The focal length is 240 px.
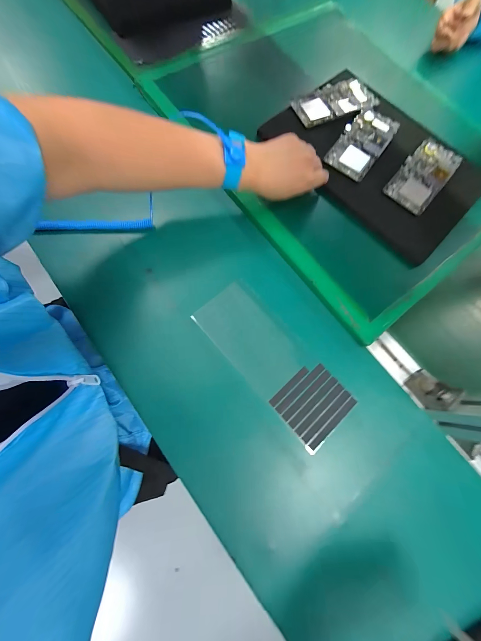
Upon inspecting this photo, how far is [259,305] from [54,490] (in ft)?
0.94

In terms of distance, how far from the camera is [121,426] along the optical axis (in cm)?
36.3

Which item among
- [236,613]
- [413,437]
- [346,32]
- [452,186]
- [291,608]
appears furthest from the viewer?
[236,613]

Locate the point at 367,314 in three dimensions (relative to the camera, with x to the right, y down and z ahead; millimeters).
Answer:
(181, -9, 350)

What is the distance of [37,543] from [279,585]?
0.26 meters

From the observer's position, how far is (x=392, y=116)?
43.2 cm

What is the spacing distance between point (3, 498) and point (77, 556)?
6.9 centimetres

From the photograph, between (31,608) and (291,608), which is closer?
(31,608)

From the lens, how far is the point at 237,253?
378 mm

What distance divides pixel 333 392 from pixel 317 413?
0.04 meters

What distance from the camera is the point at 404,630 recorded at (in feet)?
0.86

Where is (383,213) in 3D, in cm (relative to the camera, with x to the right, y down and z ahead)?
(22.9, -17.1, 39.2)

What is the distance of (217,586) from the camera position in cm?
74.6

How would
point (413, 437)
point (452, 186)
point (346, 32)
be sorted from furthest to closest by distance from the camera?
1. point (346, 32)
2. point (452, 186)
3. point (413, 437)

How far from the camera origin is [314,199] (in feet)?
1.30

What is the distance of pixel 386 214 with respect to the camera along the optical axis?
0.39 metres

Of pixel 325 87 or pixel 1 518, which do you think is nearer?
pixel 1 518

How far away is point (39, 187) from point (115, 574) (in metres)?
1.14

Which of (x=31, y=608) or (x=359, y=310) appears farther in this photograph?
(x=359, y=310)

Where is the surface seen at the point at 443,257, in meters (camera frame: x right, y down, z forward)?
(0.311, -0.096, 0.374)

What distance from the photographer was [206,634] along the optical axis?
645 mm

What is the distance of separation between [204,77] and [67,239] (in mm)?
404

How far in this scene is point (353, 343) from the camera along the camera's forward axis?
13.52 inches
